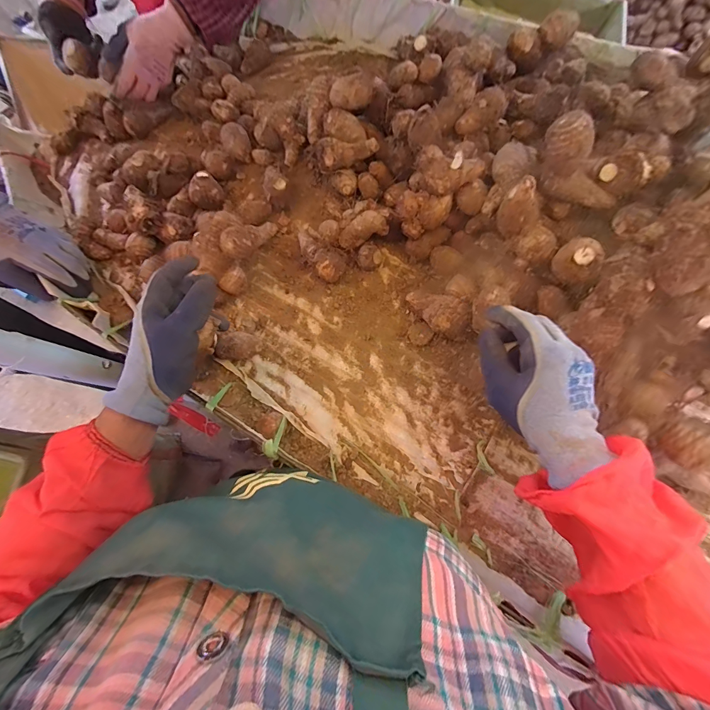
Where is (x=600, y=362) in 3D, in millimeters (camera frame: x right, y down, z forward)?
(258, 8, 370)

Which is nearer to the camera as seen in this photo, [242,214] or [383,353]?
[383,353]

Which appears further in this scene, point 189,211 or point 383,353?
point 189,211

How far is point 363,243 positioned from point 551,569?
0.468 meters

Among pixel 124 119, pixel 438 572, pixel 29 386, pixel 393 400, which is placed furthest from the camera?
pixel 29 386

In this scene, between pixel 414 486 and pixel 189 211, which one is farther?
pixel 189 211

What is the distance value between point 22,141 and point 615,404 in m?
0.946

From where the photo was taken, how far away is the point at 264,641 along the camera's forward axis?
16.6 cm

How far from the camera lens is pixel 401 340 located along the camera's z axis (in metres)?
0.486

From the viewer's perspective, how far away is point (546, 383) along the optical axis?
10.77 inches

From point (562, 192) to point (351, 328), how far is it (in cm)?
31.5

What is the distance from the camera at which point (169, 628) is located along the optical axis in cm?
17.1

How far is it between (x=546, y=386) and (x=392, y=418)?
0.686 feet

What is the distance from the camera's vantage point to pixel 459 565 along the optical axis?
25.2 cm

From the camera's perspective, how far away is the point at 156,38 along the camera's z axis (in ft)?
1.882

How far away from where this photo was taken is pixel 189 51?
675 millimetres

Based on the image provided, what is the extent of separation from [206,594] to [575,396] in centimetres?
28.2

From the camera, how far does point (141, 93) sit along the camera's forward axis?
1.981ft

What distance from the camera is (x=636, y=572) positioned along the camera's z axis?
0.243 metres

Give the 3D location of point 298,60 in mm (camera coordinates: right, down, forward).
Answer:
(-114, -594, 709)

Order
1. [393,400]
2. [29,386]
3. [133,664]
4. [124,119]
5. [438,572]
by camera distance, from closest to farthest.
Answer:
[133,664], [438,572], [393,400], [124,119], [29,386]

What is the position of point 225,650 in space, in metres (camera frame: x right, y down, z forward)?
(-0.060, 0.137, 0.163)

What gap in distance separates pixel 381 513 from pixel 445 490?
164 mm
